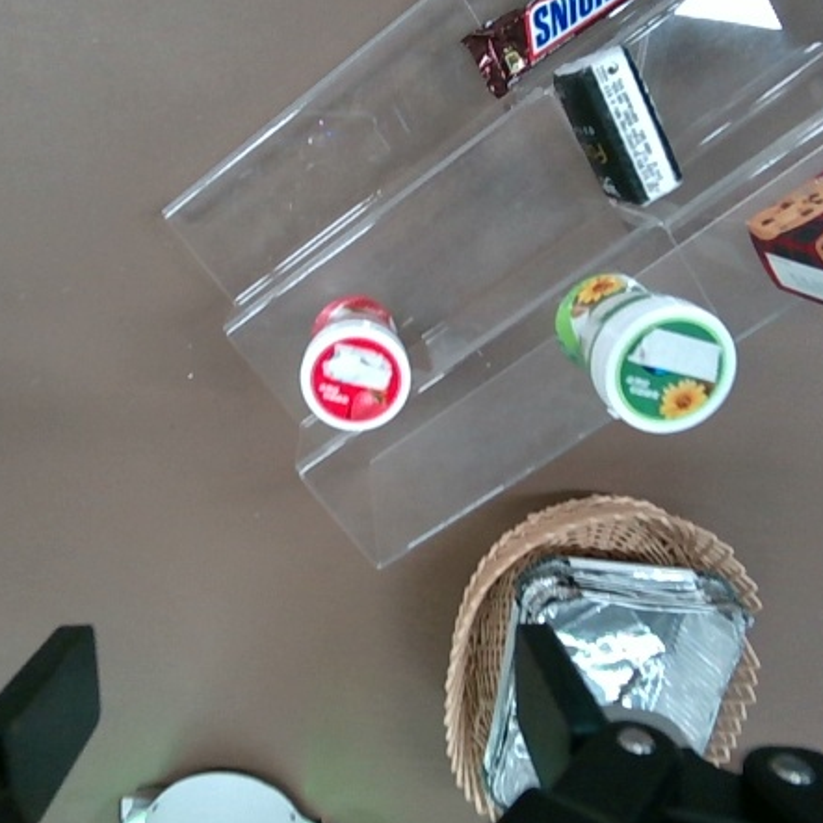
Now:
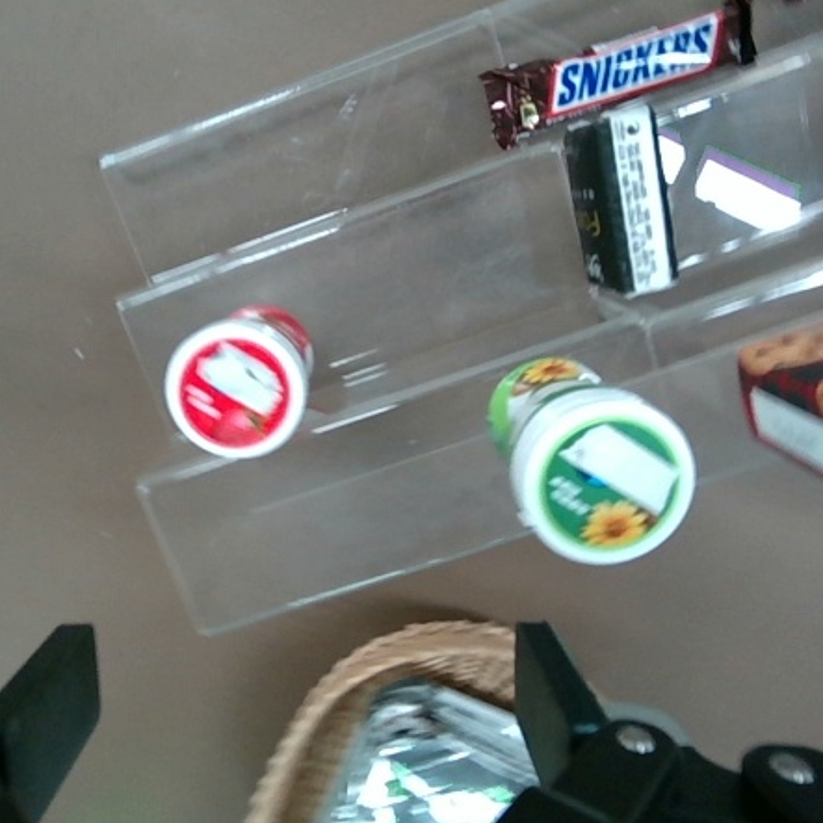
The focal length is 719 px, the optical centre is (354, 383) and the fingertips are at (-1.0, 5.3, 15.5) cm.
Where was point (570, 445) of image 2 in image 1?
[633, 351]
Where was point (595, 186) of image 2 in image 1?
[593, 124]
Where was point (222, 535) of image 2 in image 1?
[370, 490]
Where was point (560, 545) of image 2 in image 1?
[645, 425]
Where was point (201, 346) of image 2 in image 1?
[320, 352]
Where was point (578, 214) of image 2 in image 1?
[584, 146]
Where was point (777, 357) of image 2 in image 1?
[780, 222]
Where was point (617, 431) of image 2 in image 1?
[667, 331]
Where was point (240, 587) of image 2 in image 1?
[395, 525]
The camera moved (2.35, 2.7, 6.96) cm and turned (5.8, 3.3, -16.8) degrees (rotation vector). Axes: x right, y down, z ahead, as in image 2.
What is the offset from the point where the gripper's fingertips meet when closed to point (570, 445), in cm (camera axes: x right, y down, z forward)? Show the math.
Same point in image 1: (633, 351)
Lens distortion: small
Without the rotation = (633, 351) rotated by (-5.8, -3.3, 16.8) degrees = (575, 498)
Shift in y = 498 - 445 = 53 px
Pixels from centre = 498 - 383 = 115 px
Depth = (focal length * move down - pixels from centre * move ahead) / shift = (719 * 2.7 - 115 * 6.96) / 53 = (1941.3 - 800.4) / 53 = 1140.9 / 53 = 21.5 cm
Right of the camera = (x - centre x) * depth / focal length = (570 - 354) * 21.5 / 719 = 6.5 cm
Down from the camera = (y - centre y) * depth / focal length = (445 - 383) * 21.5 / 719 = 1.9 cm
From the fingertips = (right, down, depth) - fingertips = (6.5, 1.9, 21.5) - (-1.0, 5.3, 15.5) = (7.5, -3.4, 6.0) cm
If I closed now, would that point be between the fingertips? no
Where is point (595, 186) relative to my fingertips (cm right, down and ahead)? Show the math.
Same point in image 1: (593, 124)
Lens distortion: small
Without the rotation = (593, 124) rotated by (-5.8, -3.3, 16.8) degrees = (594, 276)
Shift in y = 276 - 186 = 90 px
Pixels from centre = 276 - 383 = -107 px
Depth = (focal length * move down - pixels from centre * move ahead) / shift = (719 * 2.7 - (-107) * 6.96) / 90 = (1941.3 - (-744.72)) / 90 = 2686.02 / 90 = 29.8 cm
Right of the camera = (x - centre x) * depth / focal length = (595 - 354) * 29.8 / 719 = 10.0 cm
Down from the camera = (y - centre y) * depth / focal length = (186 - 383) * 29.8 / 719 = -8.2 cm
From the fingertips = (right, down, depth) - fingertips = (10.0, -8.2, 29.8) - (-1.0, 5.3, 15.5) = (11.0, -13.5, 14.3) cm
If I closed now, would that point be between the fingertips? no
